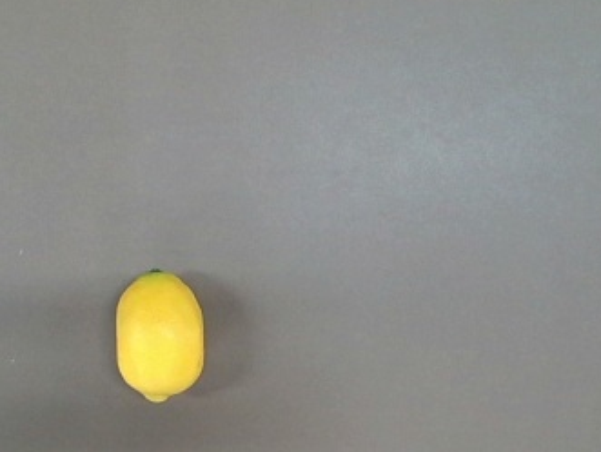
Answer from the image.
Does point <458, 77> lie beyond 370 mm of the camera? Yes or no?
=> Yes
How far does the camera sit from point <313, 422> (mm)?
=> 517 mm
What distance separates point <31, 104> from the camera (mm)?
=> 509 mm
